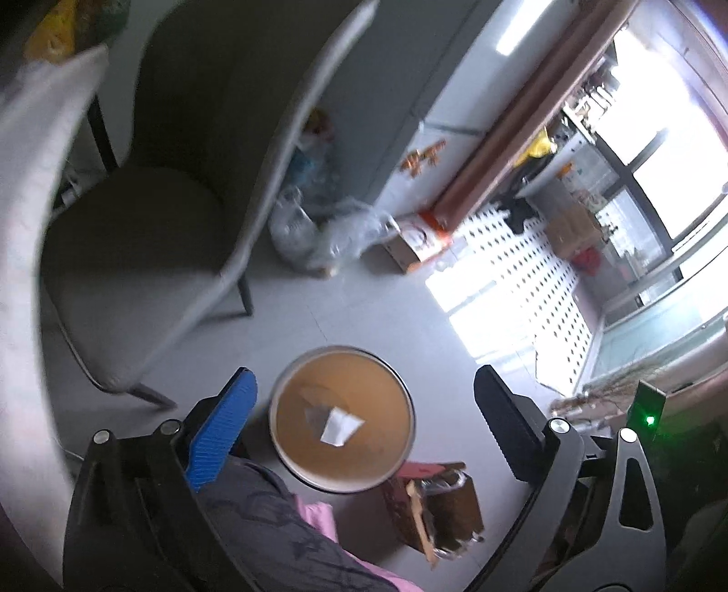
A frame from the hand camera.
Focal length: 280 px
farther from lens, the point at (483, 226) or the point at (301, 497): the point at (483, 226)
the point at (517, 345) ↔ the point at (537, 130) distance: 99 centimeters
the point at (468, 369) to the point at (483, 226) straight line: 96 centimeters
nearest pick (the point at (468, 369), the point at (517, 345)): the point at (468, 369)
the point at (537, 130) z-depth: 76 centimeters
camera depth of the point at (471, 393): 99 centimeters
